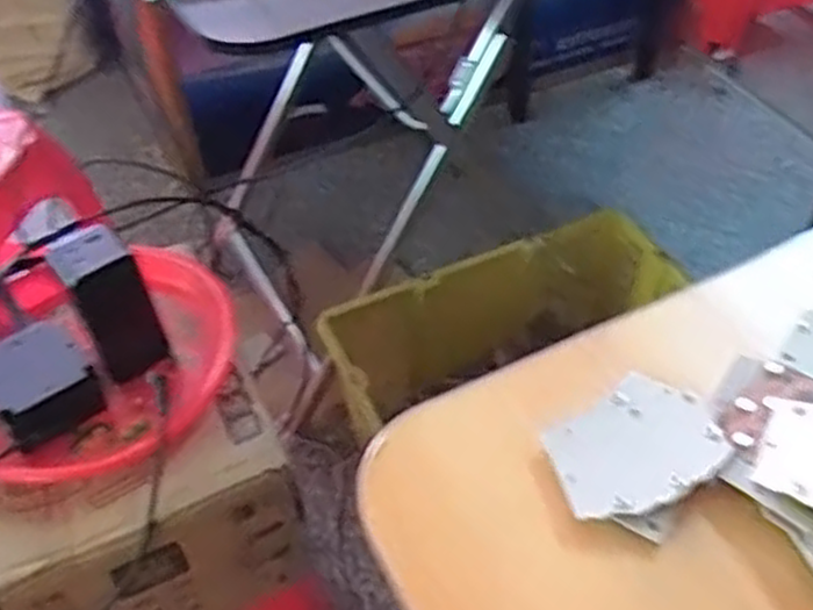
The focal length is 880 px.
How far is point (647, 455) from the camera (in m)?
0.430
